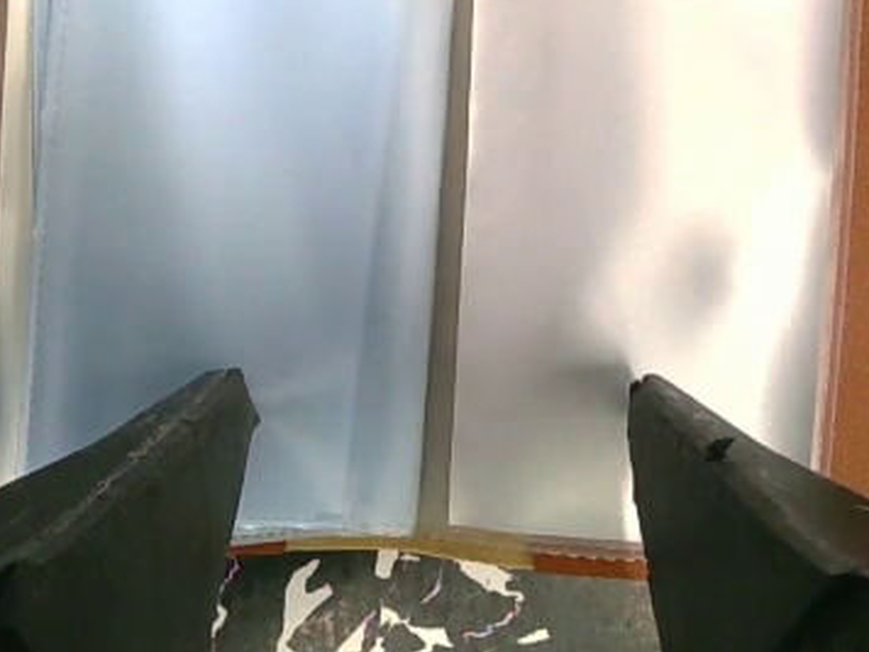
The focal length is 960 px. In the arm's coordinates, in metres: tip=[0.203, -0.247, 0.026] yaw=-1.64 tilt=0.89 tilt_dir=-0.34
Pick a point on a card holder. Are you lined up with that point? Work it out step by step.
Card holder: at (469, 186)
Where the gripper would land if lowered vertically: (413, 390)
Offset right in the image ≈ 0.008 m
Offset up in the image ≈ 0.034 m
Image right, in the arm's axes = (cos(yaw), sin(yaw)) = (cos(-1.64), sin(-1.64)) = (-0.069, -0.998)
Image up, in the arm's axes = (-sin(yaw), cos(yaw)) = (0.998, -0.069)
Move = offset right × image right + offset up × image up = 0.008 × (-0.069, -0.998) + 0.034 × (0.998, -0.069) = (0.033, -0.010) m
New position = tip + move = (0.203, -0.247) + (0.033, -0.010) = (0.236, -0.257) m
Length of the move = √(0.033² + (-0.010)²) = 0.034 m
Lined up (within 0.02 m)? 0.034 ≥ 0.02, so no
